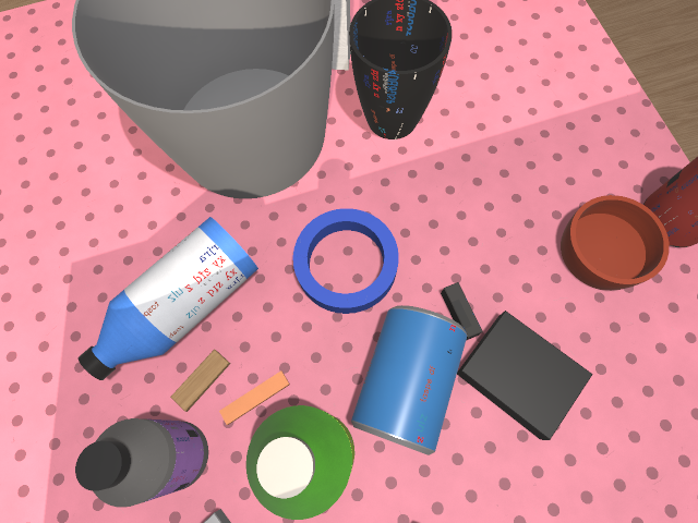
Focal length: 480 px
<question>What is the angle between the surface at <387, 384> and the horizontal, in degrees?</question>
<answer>29°</answer>
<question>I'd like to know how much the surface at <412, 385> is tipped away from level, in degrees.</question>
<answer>2°</answer>
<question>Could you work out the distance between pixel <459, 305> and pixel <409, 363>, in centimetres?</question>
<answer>10 cm</answer>
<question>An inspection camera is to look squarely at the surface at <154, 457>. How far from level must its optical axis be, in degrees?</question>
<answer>32°</answer>
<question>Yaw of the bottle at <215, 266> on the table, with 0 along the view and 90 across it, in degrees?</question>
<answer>49°</answer>
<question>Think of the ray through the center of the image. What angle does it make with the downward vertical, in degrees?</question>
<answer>19°</answer>
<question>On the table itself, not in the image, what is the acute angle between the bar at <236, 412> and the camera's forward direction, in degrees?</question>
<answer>61°</answer>
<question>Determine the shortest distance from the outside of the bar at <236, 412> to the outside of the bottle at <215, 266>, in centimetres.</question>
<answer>7 cm</answer>
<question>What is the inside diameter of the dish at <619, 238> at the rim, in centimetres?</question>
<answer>8 cm</answer>
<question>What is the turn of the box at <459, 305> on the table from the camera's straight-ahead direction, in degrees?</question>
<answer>18°</answer>
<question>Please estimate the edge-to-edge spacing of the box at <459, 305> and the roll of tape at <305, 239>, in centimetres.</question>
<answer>5 cm</answer>
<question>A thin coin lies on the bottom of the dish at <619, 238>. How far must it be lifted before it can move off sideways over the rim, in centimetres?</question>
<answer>3 cm</answer>
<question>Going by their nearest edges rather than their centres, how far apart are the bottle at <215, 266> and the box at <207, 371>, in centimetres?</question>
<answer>3 cm</answer>
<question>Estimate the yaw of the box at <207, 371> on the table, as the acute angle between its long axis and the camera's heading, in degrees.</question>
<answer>44°</answer>
